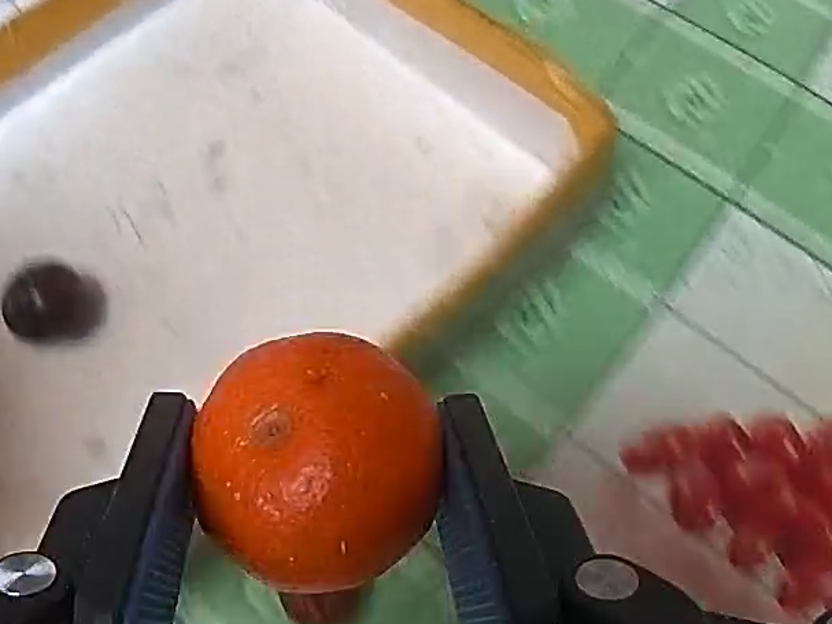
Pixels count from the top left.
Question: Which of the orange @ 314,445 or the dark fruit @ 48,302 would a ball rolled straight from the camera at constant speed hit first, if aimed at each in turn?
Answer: The orange.

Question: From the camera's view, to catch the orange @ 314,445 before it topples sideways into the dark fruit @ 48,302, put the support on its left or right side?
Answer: Left.

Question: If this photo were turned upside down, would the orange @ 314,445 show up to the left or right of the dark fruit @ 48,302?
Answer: Left.

